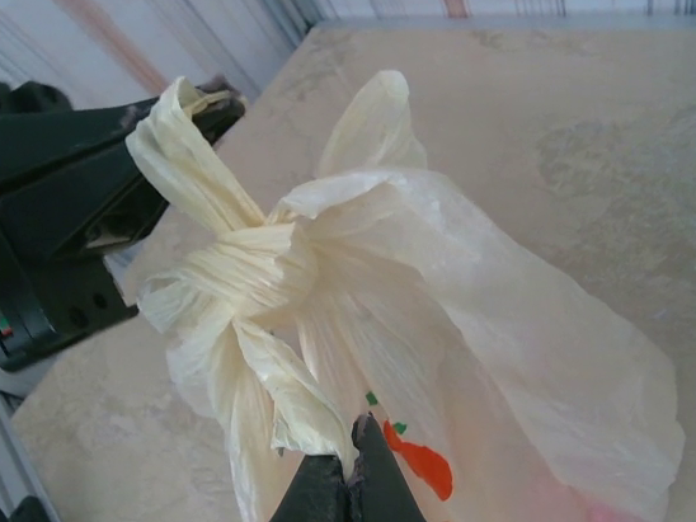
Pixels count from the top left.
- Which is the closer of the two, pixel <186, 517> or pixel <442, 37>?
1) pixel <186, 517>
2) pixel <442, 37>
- 1
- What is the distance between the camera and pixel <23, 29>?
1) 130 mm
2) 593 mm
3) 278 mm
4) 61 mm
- 2
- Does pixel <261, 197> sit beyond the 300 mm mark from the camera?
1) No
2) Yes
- 2
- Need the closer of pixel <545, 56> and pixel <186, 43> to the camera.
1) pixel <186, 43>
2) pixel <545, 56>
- 2
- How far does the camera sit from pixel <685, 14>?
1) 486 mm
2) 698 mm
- 1
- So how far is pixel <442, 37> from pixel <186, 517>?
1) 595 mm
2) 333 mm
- 1
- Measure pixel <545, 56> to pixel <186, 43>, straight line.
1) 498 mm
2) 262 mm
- 1
